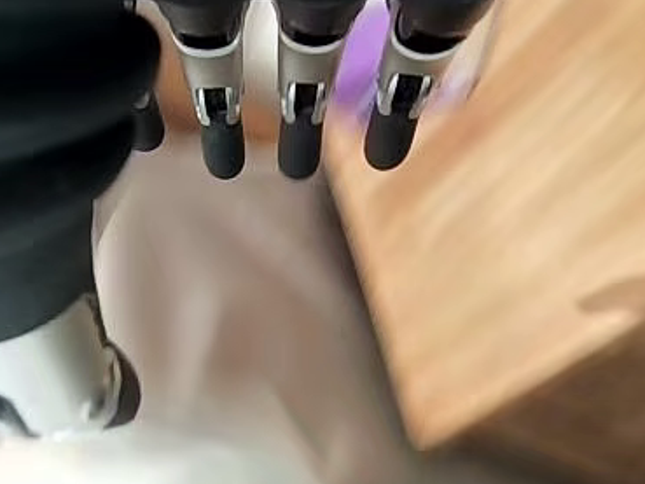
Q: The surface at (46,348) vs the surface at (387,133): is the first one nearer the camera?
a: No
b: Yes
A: b
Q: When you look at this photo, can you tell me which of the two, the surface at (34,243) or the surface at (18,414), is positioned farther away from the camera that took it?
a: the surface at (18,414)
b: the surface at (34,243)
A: a
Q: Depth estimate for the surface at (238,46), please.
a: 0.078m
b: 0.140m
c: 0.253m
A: b
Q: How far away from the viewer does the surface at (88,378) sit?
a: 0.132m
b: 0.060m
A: a
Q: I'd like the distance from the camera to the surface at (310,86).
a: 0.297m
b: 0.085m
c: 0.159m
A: c
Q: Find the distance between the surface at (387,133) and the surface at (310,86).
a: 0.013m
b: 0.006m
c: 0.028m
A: c
